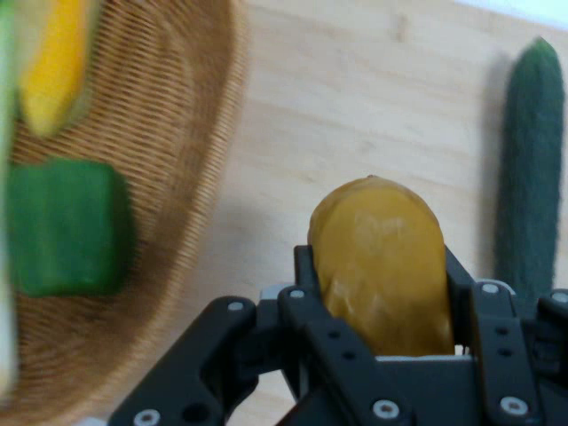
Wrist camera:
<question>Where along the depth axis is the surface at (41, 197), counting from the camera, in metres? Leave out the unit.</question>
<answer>0.304</answer>
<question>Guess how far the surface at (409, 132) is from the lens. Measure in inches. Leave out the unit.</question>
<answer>15.2</answer>
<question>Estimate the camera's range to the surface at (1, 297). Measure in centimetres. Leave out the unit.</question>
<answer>31.6</answer>
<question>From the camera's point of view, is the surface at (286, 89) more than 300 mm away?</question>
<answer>Yes</answer>
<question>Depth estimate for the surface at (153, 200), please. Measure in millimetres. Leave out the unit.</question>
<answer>367</answer>
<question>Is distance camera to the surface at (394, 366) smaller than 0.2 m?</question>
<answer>Yes</answer>
